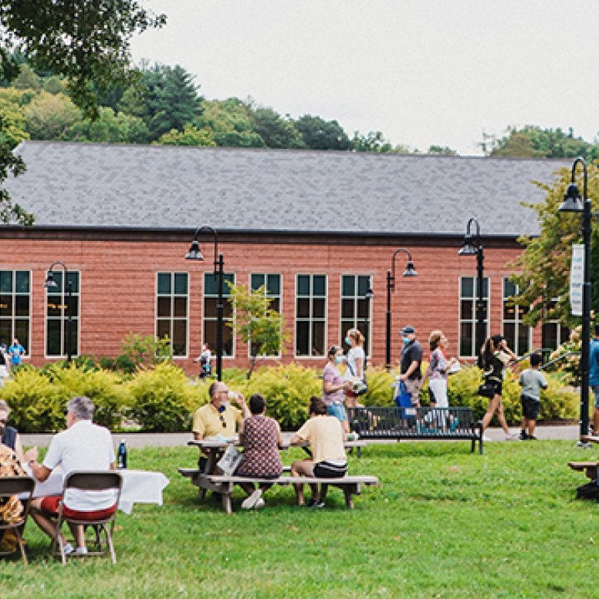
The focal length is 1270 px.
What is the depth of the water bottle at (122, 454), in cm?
1467.2
